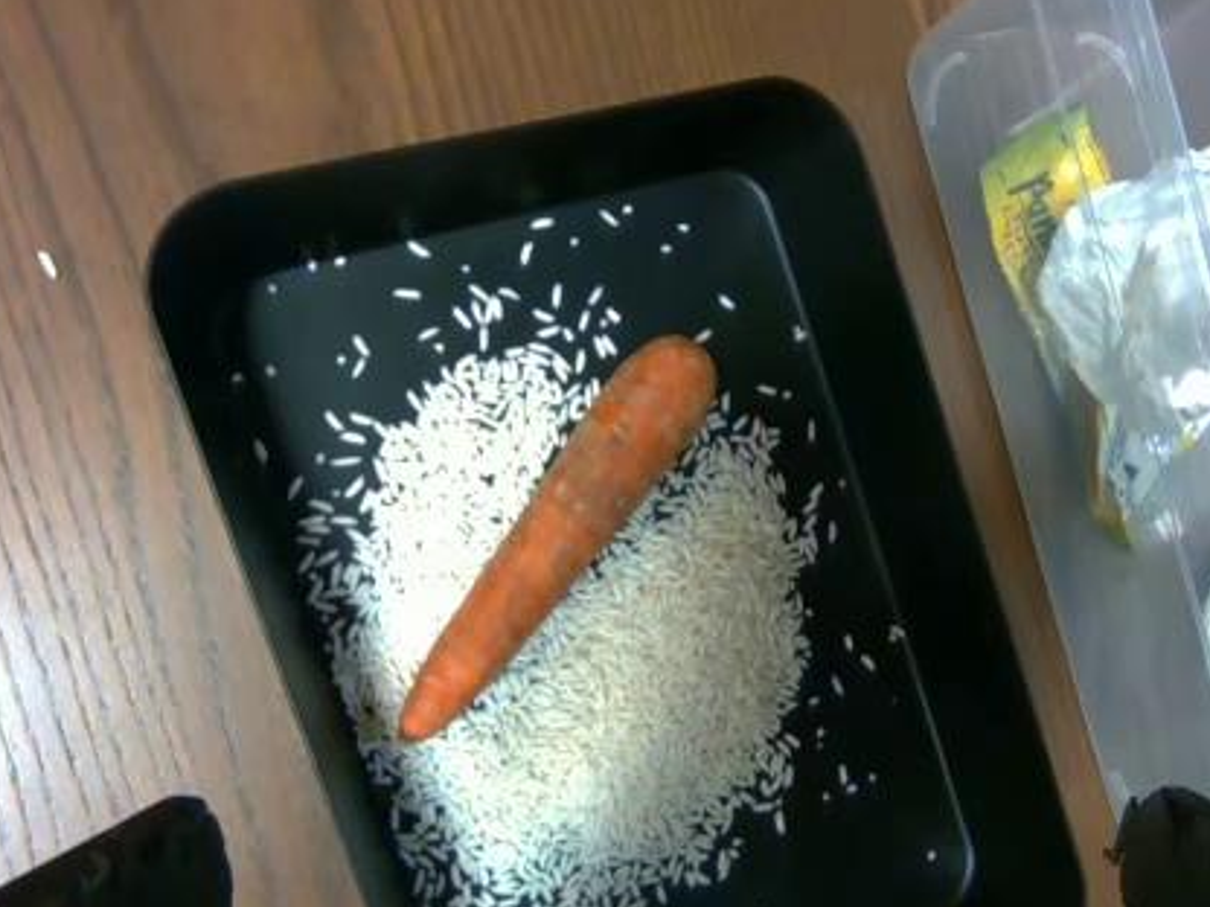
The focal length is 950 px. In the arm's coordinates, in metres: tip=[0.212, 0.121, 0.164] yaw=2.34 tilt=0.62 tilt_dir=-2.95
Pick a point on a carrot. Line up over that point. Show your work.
Carrot: pixel (632, 437)
Going straight down, the gripper lands at: (439, 673)
Offset right in the image ≈ 0.047 m
Offset up in the image ≈ 0.062 m
Image right, in the arm's axes = (cos(yaw), sin(yaw)) = (cos(2.34), sin(2.34)) = (-0.696, 0.718)
Image up, in the arm's axes = (-sin(yaw), cos(yaw)) = (-0.718, -0.696)
Move = offset right × image right + offset up × image up = 0.047 × (-0.696, 0.718) + 0.062 × (-0.718, -0.696) = (-0.077, -0.009) m
Goal = tip + move = (0.212, 0.121) + (-0.077, -0.009) = (0.135, 0.112) m
Length of the move = √((-0.077)² + (-0.009)²) = 0.078 m
Already lined up (within 0.02 m)? 0.078 ≥ 0.02, so no
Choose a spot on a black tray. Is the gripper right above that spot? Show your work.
Black tray: pixel (914, 885)
Going straight down, the gripper lands at: (439, 673)
Offset right in the image ≈ 0.153 m
Offset up in the image ≈ -0.075 m
Image right, in the arm's axes = (cos(yaw), sin(yaw)) = (cos(2.34), sin(2.34)) = (-0.696, 0.718)
Image up, in the arm's axes = (-sin(yaw), cos(yaw)) = (-0.718, -0.696)
Move = offset right × image right + offset up × image up = 0.153 × (-0.696, 0.718) + (-0.075) × (-0.718, -0.696) = (-0.053, 0.162) m
Goal = tip + move = (0.212, 0.121) + (-0.053, 0.162) = (0.159, 0.283) m
Length of the move = √((-0.053)² + 0.162²) = 0.170 m
Lined up (within 0.02 m)? 0.170 ≥ 0.02, so no
